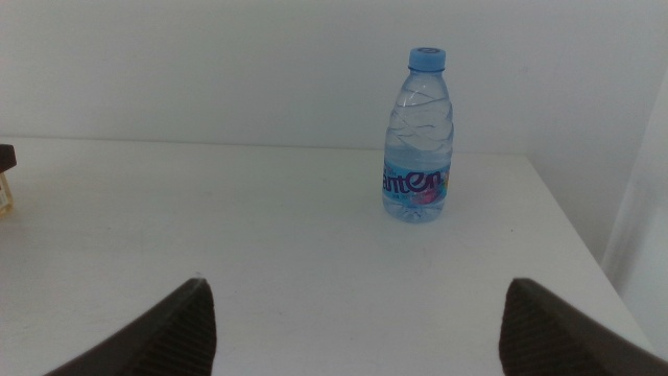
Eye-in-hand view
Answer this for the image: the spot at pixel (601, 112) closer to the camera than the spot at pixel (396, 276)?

No.

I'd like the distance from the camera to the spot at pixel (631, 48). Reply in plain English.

Maybe 55.1 centimeters.

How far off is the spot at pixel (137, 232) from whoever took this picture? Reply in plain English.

45.2 centimeters from the camera.

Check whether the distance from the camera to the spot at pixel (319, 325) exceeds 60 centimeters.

No.

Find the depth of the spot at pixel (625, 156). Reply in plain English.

61.4 centimeters, roughly.

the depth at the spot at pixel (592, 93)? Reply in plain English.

Estimated at 58.0 centimeters.

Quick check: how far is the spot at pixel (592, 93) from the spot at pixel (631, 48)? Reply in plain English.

Roughly 6.3 centimeters.

